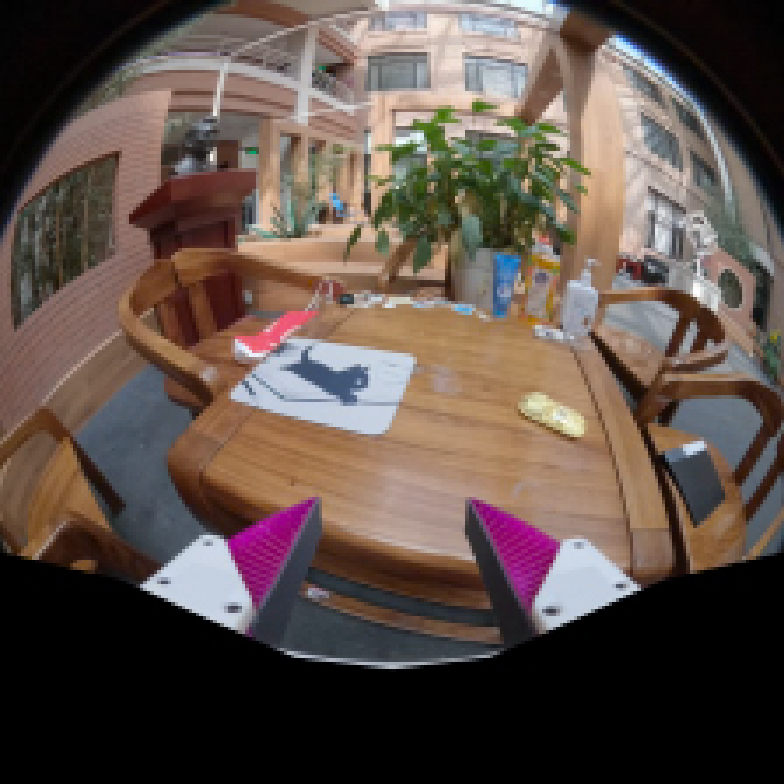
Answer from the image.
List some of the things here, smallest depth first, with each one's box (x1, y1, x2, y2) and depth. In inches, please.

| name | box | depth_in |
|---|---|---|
| white cat placemat | [231, 340, 416, 434] | 17.9 |
| orange bottle | [522, 238, 560, 326] | 23.8 |
| white pump bottle | [564, 259, 598, 340] | 24.4 |
| blue tube | [494, 252, 522, 318] | 25.7 |
| red and white cloth | [234, 312, 315, 364] | 30.8 |
| wooden chair | [119, 248, 322, 416] | 36.1 |
| green potted plant | [371, 108, 592, 290] | 36.3 |
| wooden podium | [130, 168, 256, 259] | 40.7 |
| wooden chair | [374, 238, 452, 298] | 42.2 |

